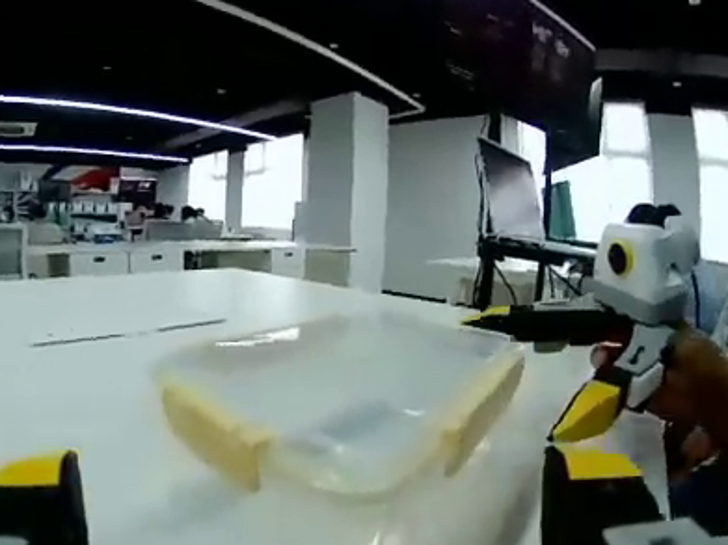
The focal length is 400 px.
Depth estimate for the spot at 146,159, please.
5446 millimetres from the camera.

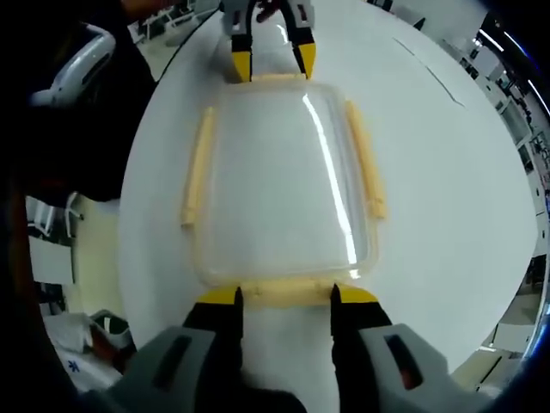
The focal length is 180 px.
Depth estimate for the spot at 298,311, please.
120 millimetres from the camera.

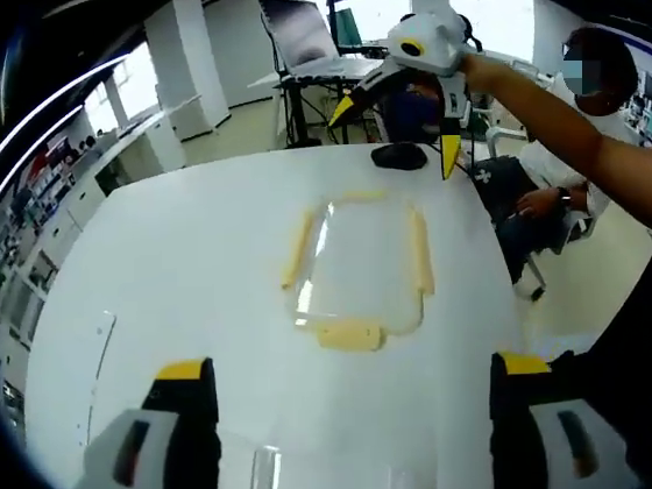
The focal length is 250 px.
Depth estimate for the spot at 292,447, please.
162 millimetres from the camera.

